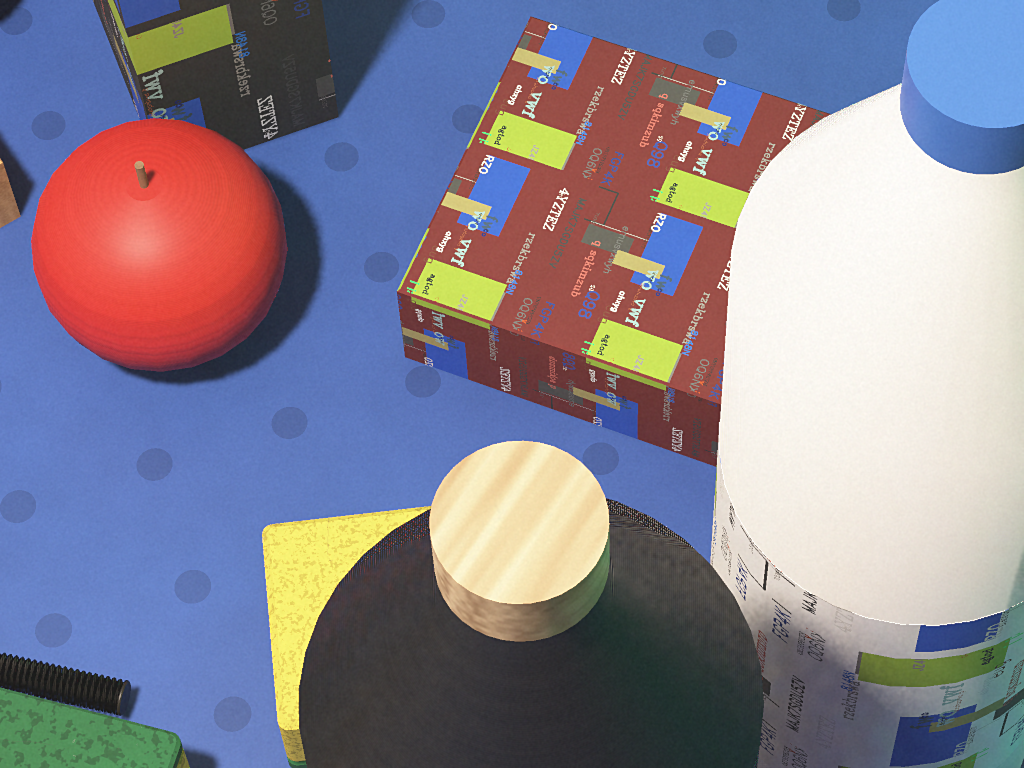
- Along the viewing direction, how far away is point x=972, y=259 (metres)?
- I'd estimate 0.583 m.
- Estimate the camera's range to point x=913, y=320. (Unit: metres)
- Somewhere near 0.594 m.
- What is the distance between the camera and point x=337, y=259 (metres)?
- Its depth is about 0.905 m.
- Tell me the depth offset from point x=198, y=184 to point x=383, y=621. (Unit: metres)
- Roughly -0.282 m.
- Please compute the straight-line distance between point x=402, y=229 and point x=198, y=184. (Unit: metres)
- The distance is about 0.084 m.
